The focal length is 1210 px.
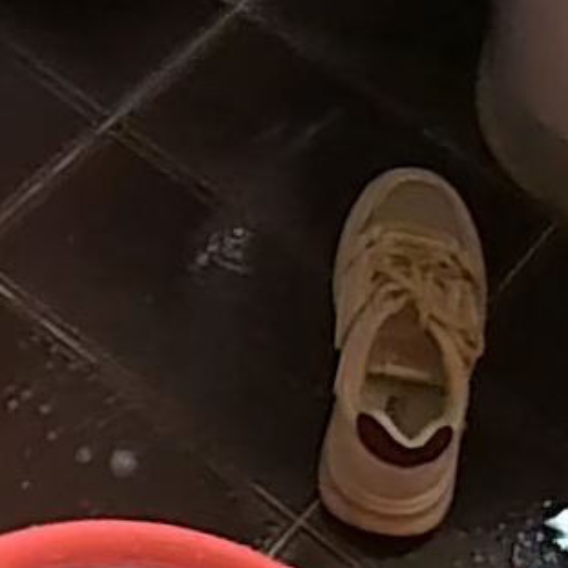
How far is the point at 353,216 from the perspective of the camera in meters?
0.846

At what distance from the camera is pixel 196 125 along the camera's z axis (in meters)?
0.935

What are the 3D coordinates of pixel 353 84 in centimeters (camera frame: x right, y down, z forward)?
(5.4, -15.1, 95.5)

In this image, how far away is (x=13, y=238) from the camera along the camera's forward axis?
34.04 inches

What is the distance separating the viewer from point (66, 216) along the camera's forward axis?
34.69 inches

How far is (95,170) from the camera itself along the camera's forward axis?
0.906 metres

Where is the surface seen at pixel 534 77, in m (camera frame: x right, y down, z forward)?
(0.171, -0.139, 0.842)

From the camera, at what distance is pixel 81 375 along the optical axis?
81.6 cm

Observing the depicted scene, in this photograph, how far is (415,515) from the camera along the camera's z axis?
732 mm

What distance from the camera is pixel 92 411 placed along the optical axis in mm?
799

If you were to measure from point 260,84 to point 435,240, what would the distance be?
0.759ft

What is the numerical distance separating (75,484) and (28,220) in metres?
0.206

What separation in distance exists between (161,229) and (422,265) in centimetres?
21.9

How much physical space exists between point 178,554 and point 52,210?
0.336 meters

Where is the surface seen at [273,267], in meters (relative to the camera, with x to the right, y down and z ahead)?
(-0.008, -0.011, 0.871)

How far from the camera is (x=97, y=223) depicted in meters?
0.882
